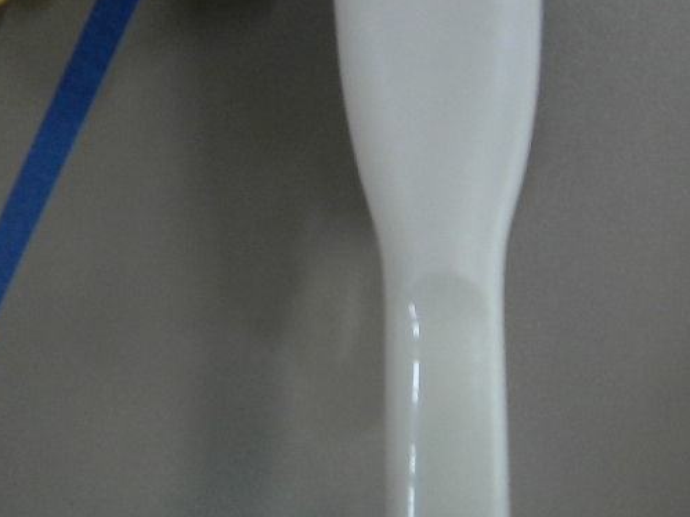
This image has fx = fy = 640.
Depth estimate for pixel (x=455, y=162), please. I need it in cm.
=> 11.5 cm
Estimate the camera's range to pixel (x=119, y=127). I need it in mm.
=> 182 mm
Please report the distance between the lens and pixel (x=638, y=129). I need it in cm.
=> 18.9 cm
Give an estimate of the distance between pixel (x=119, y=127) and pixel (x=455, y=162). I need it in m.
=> 0.108 m
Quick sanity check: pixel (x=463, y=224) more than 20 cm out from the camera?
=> no
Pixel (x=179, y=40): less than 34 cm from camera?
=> yes
